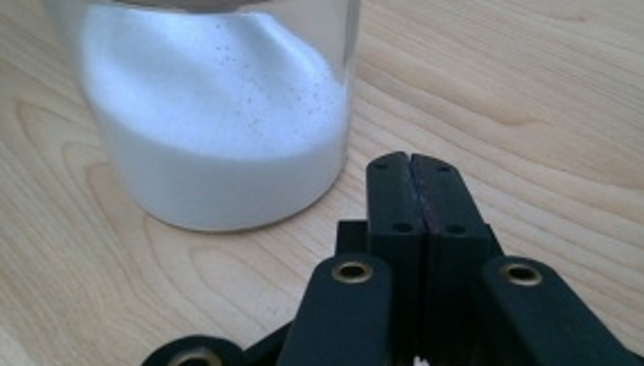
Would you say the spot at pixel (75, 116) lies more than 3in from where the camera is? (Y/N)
Y
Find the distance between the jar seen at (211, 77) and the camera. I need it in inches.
approximately 4.3in
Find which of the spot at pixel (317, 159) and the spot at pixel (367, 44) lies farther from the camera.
the spot at pixel (367, 44)
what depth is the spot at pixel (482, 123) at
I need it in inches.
approximately 7.5in
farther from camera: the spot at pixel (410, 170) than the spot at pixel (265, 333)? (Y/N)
N
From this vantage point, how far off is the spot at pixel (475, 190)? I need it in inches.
approximately 6.6in
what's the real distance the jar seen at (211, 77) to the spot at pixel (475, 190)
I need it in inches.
approximately 3.9in
